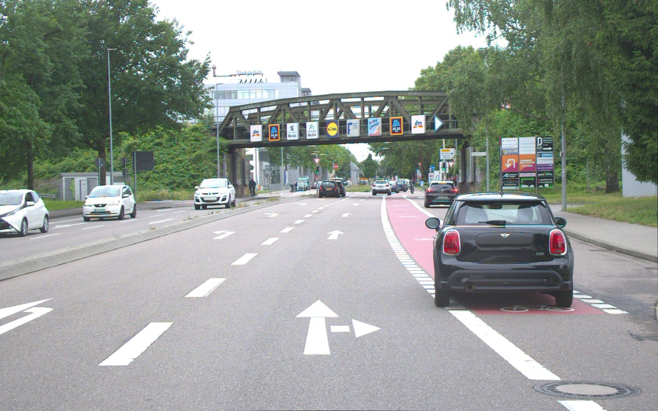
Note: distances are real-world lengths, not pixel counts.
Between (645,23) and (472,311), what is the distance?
79.2ft

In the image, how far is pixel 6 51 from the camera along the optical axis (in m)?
59.4

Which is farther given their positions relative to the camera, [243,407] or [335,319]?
[335,319]

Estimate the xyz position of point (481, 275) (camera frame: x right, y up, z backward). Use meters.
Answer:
(1.78, -0.85, -13.46)

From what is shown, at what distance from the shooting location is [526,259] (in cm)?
1351

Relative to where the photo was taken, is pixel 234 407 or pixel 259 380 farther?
pixel 259 380

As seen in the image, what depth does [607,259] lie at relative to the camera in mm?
23319

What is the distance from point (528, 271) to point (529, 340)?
2112 millimetres

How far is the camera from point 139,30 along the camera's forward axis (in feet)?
258

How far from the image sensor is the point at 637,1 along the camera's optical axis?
118ft

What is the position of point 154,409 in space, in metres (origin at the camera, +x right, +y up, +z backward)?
(-1.14, -1.38, -7.80)

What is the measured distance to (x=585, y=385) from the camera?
8.97m

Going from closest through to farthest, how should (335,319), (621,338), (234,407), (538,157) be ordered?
(234,407) < (621,338) < (335,319) < (538,157)

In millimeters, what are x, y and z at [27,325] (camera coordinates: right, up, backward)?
(-3163, -1309, -12421)

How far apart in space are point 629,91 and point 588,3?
11.1ft

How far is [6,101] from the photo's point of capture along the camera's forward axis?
53191mm

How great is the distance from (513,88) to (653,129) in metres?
24.4

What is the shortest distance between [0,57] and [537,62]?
27013 millimetres

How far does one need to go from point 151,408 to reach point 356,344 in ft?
11.4

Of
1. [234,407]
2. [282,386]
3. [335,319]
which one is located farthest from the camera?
[335,319]

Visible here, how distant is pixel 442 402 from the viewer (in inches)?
323

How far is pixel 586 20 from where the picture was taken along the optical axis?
44.1m

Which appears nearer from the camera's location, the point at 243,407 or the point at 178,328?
the point at 243,407
